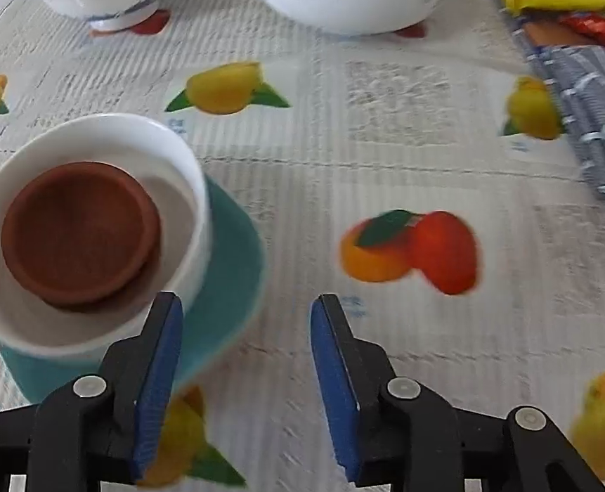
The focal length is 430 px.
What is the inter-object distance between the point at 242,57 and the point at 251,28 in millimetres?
46

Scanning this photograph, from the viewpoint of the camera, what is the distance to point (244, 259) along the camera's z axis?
18.9 cm

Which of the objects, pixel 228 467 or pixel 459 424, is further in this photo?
pixel 228 467

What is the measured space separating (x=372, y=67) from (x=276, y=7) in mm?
95

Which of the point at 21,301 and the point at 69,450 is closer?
the point at 69,450

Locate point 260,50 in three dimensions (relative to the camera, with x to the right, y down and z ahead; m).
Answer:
(-0.032, -0.158, 0.326)

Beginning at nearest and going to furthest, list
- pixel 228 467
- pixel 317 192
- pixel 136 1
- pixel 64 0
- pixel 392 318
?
pixel 228 467, pixel 392 318, pixel 317 192, pixel 64 0, pixel 136 1

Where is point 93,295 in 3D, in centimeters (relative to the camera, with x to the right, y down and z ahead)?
(-8.2, 2.1, 15.8)

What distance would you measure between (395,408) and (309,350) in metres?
0.137

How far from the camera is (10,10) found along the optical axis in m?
0.391

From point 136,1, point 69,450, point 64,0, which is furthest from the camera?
point 136,1

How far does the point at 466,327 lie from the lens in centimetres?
21.9

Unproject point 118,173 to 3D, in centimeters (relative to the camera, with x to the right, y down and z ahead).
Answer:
(-8.4, -3.2, 18.5)

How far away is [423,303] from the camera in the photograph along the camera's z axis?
225 millimetres

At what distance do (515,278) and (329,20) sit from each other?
229mm

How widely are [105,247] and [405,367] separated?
154mm

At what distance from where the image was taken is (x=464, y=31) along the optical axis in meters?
0.350

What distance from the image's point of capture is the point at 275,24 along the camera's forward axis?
0.349 m

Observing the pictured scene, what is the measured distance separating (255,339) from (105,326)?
7.9 centimetres

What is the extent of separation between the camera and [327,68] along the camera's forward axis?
0.993 feet

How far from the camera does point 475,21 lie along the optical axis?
35.9 cm

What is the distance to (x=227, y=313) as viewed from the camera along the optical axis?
0.595ft

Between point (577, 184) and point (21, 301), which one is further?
point (577, 184)
